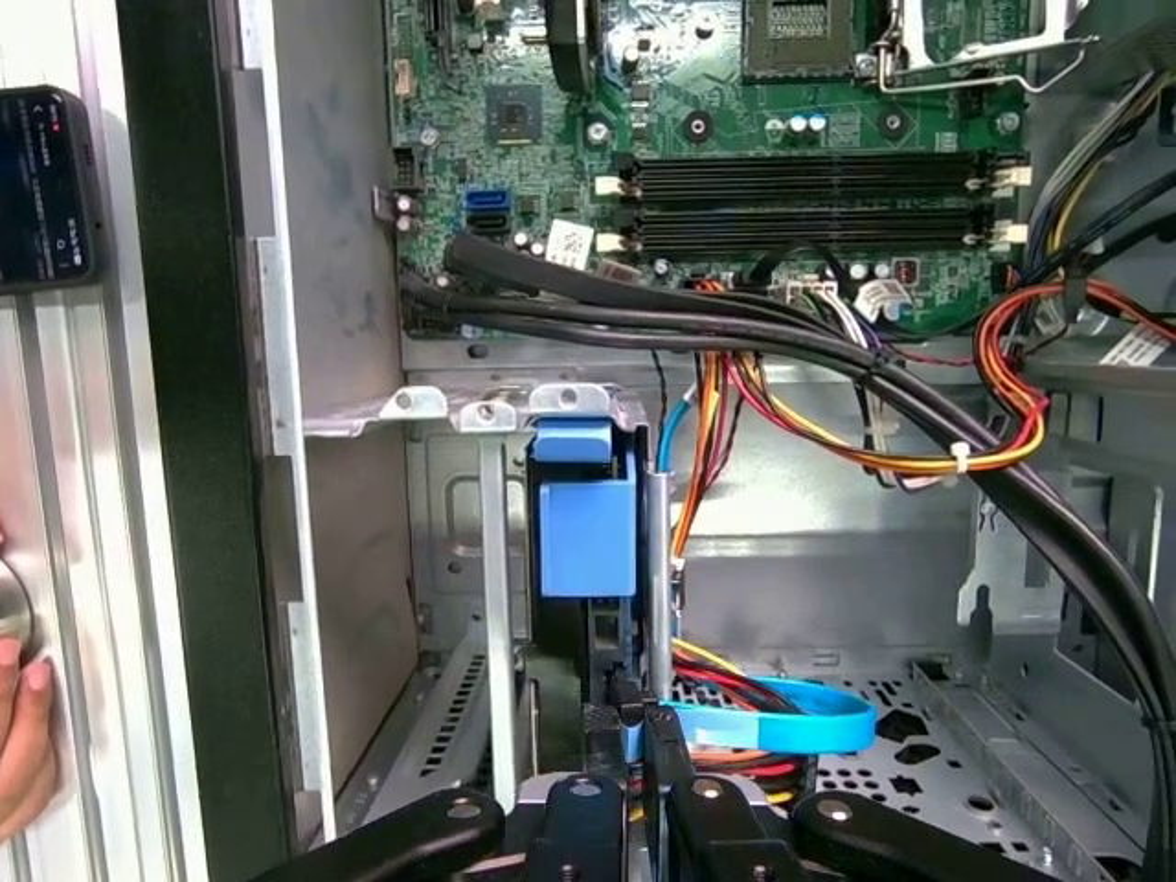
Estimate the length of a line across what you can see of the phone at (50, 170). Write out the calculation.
Real size ≈ 8.1 cm
Opposite edges: (50, 87), (50, 287)
Apparent size = 287 - 87 = 200 px
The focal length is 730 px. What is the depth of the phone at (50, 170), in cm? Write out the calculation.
Distance from the camera = focal length · real size / apparent size = 730 · 8.1 / 200 = 29.6 cm
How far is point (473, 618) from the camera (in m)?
0.33
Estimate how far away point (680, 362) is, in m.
0.31
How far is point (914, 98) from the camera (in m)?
0.28
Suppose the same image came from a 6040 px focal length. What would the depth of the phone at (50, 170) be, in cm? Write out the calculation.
Distance from the camera = focal length · real size / apparent size = 6040 · 8.1 / 200 = 244.6 cm
